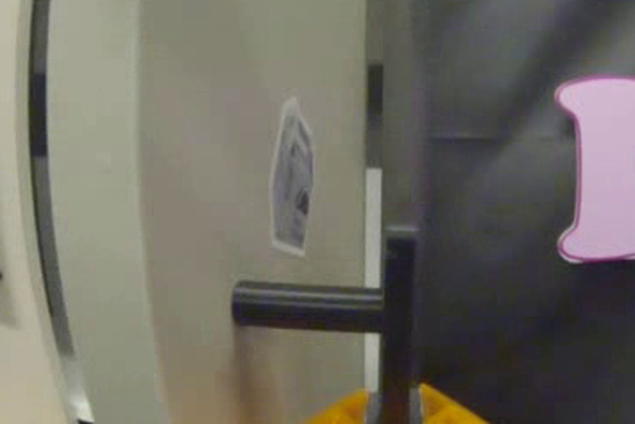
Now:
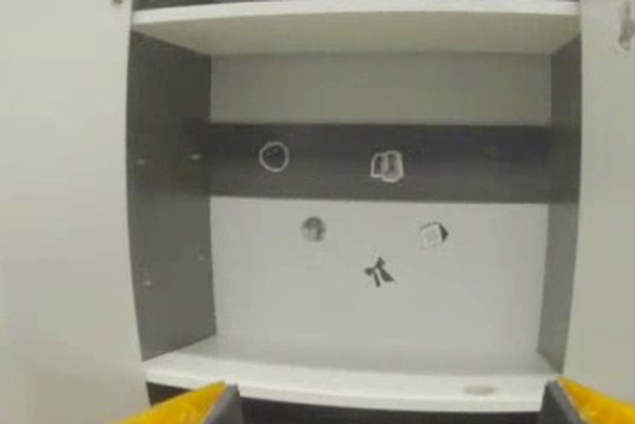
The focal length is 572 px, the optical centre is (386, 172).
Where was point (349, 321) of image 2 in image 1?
hidden
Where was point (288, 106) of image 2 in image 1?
hidden
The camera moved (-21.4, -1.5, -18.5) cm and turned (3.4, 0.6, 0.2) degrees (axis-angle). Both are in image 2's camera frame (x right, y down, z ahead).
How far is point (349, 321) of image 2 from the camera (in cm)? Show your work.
Match in image 1: hidden, so can't triangulate
Depth by eye ≈ 88.3 cm
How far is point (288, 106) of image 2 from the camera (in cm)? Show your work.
Match in image 1: hidden, so can't triangulate
Depth by eye ≈ 87.6 cm
